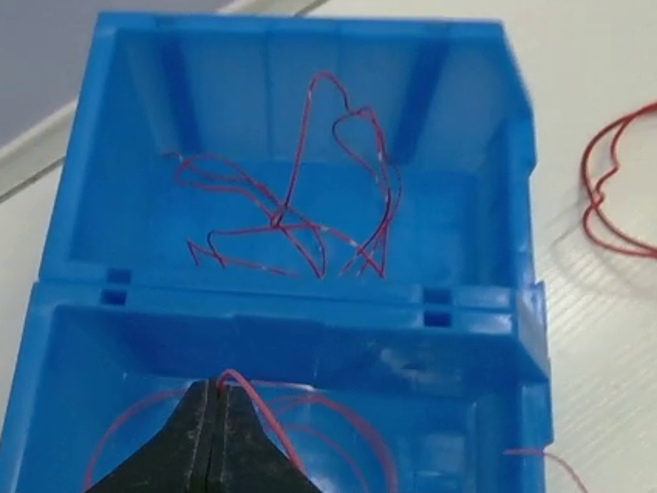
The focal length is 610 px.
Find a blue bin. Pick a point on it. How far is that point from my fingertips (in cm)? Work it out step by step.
Where the fingertips would meet: pixel (220, 394), depth ≈ 14.9 cm
Blue bin: pixel (447, 380), depth ≈ 30.8 cm
Forward = object depth - fingertip depth = 30.8 - 14.9 = 15.9 cm
Right of the fingertips ≈ 10.9 cm
Down from the fingertips ≈ 1.1 cm
Total distance = √(forward² + right² + down²) = √(15.9² + 10.9² + 1.1²) = 19.3 cm
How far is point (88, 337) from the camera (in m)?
0.29
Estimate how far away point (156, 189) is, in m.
0.39
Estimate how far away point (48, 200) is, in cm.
40.7
